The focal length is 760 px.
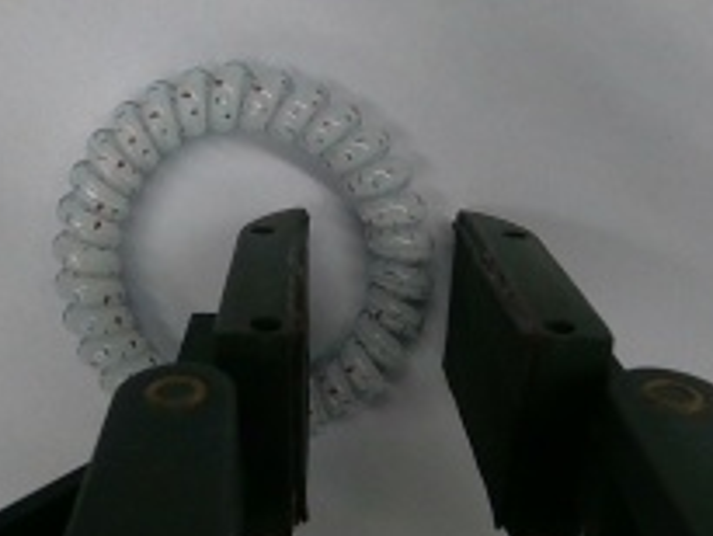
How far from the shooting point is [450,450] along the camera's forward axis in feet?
0.376

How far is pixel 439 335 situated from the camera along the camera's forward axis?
106 millimetres

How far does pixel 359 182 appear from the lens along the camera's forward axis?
0.345ft

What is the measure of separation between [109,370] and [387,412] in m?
0.041

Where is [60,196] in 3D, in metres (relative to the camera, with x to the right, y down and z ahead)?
(-0.042, -0.010, 0.105)

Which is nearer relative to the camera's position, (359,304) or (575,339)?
(575,339)

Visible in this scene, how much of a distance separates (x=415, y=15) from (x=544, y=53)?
0.061 ft

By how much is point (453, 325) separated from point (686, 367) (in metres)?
0.045

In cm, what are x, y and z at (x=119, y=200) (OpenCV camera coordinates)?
(-3.3, -1.0, 10.4)

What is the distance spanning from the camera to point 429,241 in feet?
0.352

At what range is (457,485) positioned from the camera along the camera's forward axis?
11.6 cm

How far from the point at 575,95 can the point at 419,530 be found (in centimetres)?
6.8

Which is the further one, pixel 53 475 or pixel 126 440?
pixel 53 475

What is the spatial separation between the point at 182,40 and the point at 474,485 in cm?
7.8

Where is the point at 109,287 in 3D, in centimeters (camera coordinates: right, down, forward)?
(-3.5, 0.3, 10.6)

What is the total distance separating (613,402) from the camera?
70 millimetres

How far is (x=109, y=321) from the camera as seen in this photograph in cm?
10.7

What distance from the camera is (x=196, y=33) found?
0.335 feet

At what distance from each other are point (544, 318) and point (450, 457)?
0.047 metres

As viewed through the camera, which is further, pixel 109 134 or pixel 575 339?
pixel 109 134

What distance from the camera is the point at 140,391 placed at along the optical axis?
0.223 ft
